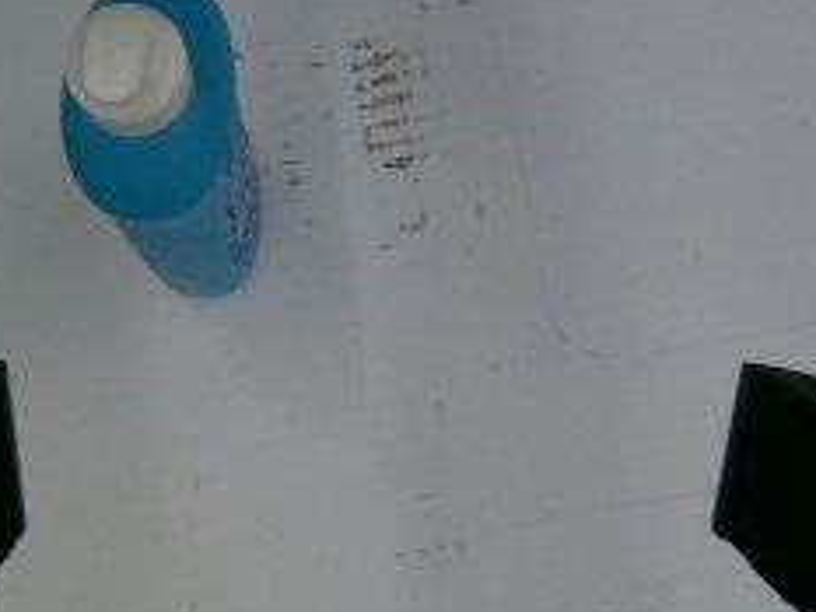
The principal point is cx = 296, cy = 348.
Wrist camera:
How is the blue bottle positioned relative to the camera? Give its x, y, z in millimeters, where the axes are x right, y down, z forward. [-39, -63, 204]
